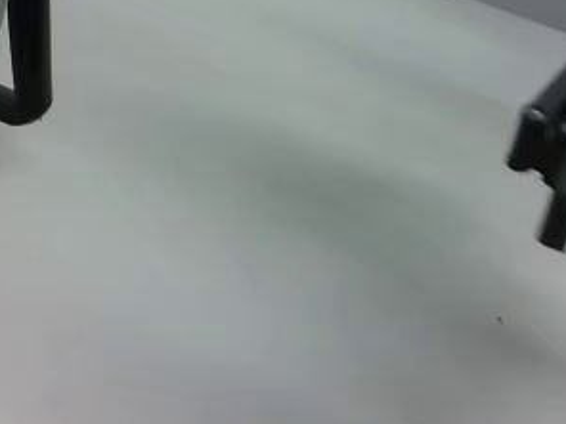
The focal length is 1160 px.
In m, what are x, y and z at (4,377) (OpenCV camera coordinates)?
(-0.084, 0.050, 0.353)

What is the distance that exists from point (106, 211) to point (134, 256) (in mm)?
29

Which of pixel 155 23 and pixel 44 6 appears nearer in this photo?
pixel 44 6

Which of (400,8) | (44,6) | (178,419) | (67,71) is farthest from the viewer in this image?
(400,8)

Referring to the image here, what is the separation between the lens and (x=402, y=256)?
48.9 cm

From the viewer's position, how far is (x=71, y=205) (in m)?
0.443

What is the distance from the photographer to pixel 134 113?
52.3cm

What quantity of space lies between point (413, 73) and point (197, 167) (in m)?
0.215

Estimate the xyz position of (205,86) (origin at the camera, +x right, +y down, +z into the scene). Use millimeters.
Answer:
(-38, -62, 569)

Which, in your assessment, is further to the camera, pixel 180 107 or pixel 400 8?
pixel 400 8

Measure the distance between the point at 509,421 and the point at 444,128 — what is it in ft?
0.760

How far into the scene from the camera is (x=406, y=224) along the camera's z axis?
1.688 ft

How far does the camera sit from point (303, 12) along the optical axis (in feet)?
2.303

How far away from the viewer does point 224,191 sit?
48.8 cm

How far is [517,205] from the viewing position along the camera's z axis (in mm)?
567

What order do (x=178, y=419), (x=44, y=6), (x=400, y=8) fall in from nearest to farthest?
(x=178, y=419) → (x=44, y=6) → (x=400, y=8)

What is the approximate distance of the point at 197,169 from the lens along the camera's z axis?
49.6 cm

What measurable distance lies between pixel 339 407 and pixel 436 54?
1.198 ft

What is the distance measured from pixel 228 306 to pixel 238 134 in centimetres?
13.5

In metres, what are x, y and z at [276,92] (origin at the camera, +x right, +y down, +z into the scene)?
(-0.003, -0.061, 0.589)

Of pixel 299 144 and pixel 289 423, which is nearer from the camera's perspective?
pixel 289 423

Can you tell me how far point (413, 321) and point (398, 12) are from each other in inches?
13.80

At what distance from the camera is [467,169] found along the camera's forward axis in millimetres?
583
